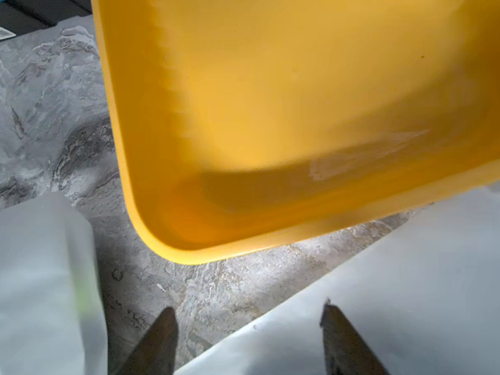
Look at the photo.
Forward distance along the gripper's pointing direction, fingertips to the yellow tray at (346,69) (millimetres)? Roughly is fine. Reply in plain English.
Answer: Estimated 154 mm.
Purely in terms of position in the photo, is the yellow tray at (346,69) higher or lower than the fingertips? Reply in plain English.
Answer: The yellow tray at (346,69) is higher in the photo.
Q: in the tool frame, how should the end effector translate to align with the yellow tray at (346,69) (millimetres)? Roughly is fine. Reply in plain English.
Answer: Go 68 mm right and 54 mm up.
